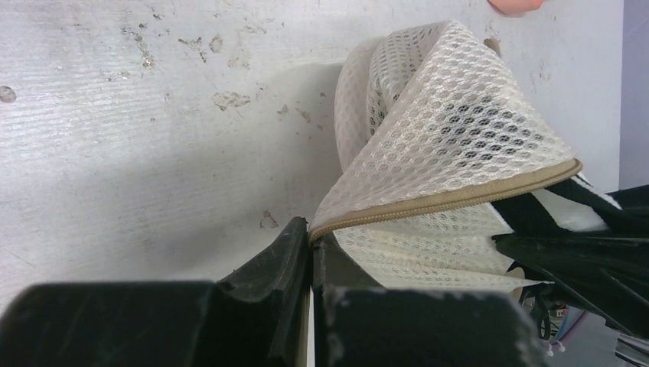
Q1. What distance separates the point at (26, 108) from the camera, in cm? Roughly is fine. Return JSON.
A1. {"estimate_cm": 15}

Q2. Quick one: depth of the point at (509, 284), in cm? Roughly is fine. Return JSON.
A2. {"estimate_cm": 17}

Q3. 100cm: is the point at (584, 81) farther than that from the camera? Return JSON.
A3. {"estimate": false}

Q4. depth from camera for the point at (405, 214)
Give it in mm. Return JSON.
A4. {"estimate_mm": 111}

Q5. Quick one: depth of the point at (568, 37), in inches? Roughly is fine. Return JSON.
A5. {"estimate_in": 16}

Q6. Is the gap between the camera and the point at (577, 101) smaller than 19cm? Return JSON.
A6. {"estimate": false}

